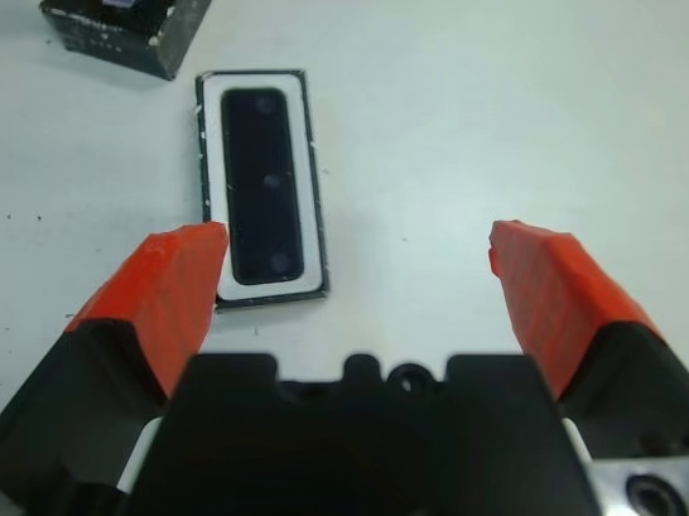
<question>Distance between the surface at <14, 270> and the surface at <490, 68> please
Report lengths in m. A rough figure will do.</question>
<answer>I'd say 0.26 meters.</answer>
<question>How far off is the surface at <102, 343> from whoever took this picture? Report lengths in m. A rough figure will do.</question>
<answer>Depth: 0.07 meters.</answer>
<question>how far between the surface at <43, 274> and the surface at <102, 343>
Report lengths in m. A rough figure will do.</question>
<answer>Around 0.12 meters.</answer>
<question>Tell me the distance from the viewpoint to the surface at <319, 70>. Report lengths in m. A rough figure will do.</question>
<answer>Estimated at 0.21 meters.</answer>
